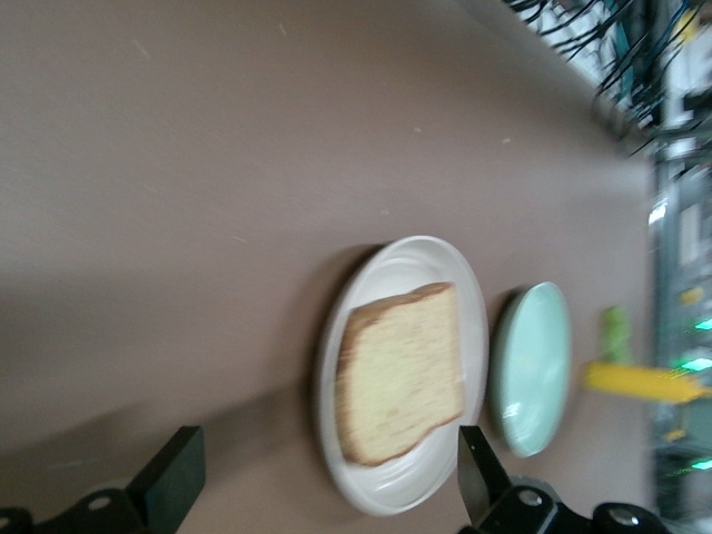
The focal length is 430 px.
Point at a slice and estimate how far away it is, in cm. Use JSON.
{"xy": [398, 375], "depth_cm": 30.9}
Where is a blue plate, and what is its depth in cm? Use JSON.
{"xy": [532, 342], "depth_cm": 53.7}
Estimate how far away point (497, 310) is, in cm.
47.4
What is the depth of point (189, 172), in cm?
21.2
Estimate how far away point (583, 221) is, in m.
0.717
